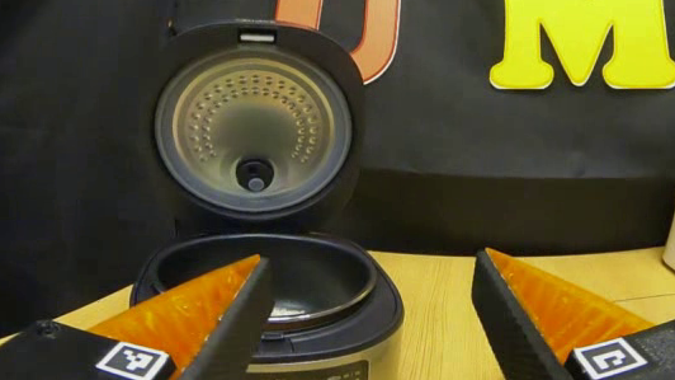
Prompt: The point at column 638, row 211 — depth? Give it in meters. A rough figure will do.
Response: roughly 0.56m

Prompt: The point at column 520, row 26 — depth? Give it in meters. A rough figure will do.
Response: roughly 0.55m

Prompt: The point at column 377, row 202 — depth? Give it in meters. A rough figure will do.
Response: roughly 0.71m

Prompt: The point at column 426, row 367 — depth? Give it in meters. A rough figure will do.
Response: roughly 0.37m

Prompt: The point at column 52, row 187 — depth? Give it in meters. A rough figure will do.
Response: roughly 0.63m

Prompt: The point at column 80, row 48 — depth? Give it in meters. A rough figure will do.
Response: roughly 0.61m

